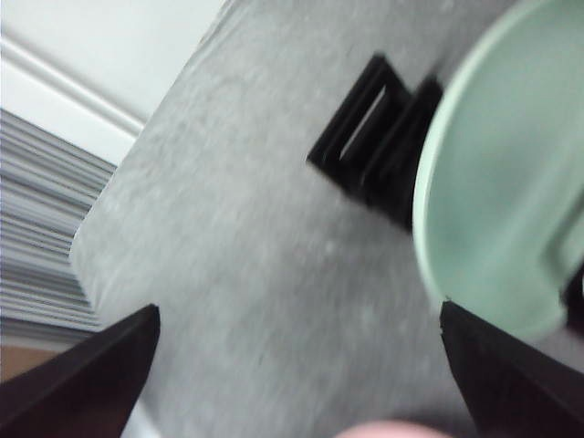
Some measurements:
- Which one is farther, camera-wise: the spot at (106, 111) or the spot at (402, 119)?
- the spot at (106, 111)
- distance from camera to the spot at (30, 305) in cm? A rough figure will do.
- ~143 cm
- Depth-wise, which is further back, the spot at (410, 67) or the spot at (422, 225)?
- the spot at (410, 67)
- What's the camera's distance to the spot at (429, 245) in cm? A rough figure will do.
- ~21 cm
